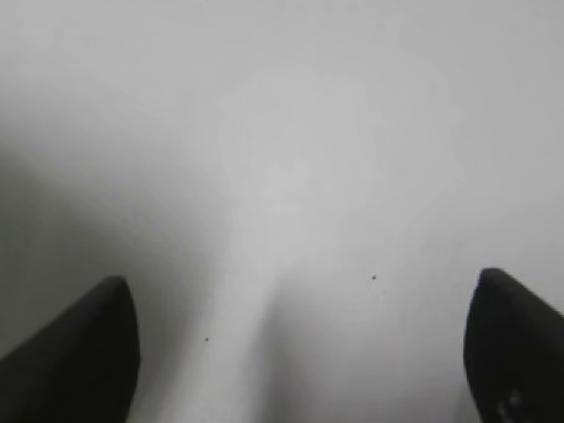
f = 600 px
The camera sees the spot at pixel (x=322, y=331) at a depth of 7.2 in.
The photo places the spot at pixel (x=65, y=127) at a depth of 8.0 in.
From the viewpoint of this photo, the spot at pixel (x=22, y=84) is 8.2 in away.
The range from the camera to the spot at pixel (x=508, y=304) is 4.0 in.
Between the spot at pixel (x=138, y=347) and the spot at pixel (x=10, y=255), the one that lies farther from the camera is the spot at pixel (x=10, y=255).
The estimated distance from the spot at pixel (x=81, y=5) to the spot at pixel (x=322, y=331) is 5.3 in.
